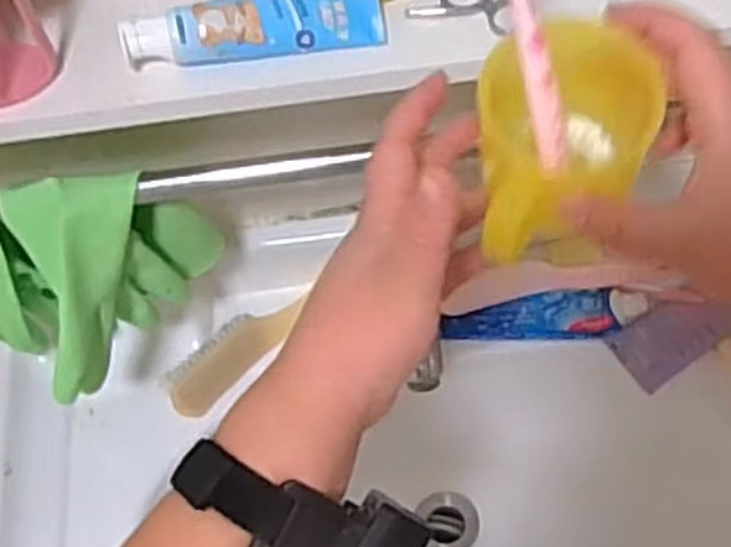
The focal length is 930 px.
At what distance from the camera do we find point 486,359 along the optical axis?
81.5 cm

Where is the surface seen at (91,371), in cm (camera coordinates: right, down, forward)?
(-17.8, 6.5, 62.4)

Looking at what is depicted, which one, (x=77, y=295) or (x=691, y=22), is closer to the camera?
(x=691, y=22)

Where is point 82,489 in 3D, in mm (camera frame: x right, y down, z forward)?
(-220, 170, 744)

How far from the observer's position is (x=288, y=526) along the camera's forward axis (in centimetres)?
34.9

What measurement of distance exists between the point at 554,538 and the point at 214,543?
517mm

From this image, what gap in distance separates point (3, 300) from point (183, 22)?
229 millimetres

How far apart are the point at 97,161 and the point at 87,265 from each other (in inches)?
7.96

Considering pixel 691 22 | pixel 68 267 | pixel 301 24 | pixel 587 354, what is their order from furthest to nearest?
1. pixel 587 354
2. pixel 68 267
3. pixel 301 24
4. pixel 691 22

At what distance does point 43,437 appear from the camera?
2.454 ft

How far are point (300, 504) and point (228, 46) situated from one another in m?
0.247

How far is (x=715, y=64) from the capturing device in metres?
0.356

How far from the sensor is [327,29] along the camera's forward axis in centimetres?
49.0

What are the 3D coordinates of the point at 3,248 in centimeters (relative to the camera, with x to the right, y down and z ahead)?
(-21.8, -1.5, 58.7)

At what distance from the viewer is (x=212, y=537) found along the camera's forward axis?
34.3 centimetres

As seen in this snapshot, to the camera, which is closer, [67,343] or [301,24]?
[301,24]

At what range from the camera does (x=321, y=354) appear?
1.198ft

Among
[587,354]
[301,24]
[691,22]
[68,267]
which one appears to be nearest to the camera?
[691,22]

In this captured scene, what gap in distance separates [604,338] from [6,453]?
1.562ft

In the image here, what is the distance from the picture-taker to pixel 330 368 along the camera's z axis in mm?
362

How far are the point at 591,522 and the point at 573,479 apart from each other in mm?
40

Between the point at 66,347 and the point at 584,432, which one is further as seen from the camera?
the point at 584,432

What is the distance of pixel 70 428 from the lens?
758 millimetres
